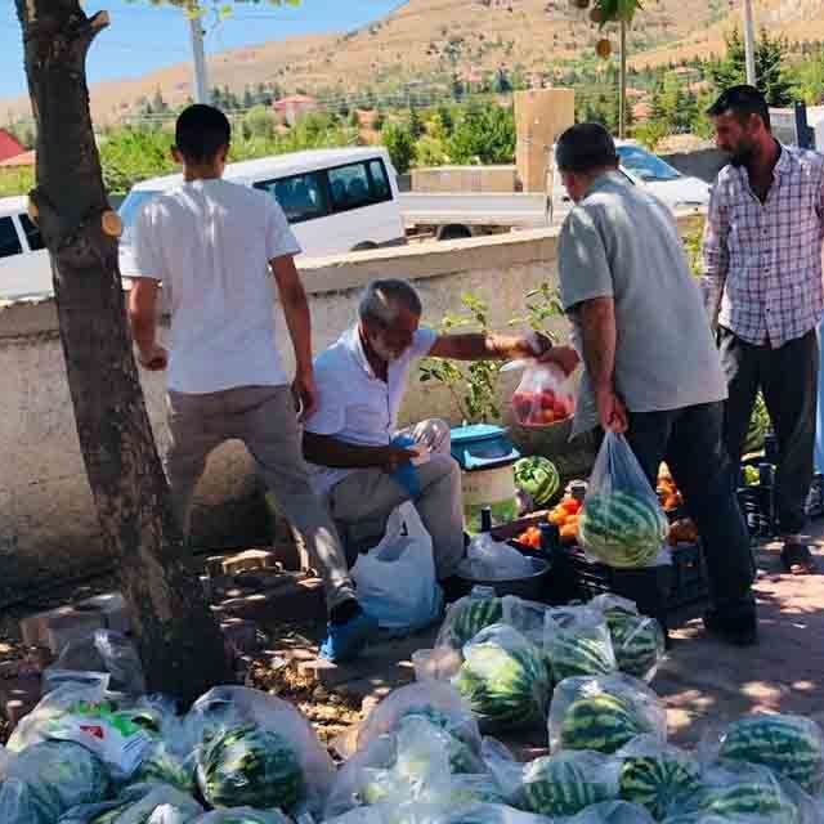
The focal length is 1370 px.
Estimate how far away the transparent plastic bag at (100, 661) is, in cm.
439.8
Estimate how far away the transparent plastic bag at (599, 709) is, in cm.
361.7
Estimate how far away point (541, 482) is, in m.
6.641
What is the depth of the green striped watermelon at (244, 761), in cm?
340.0
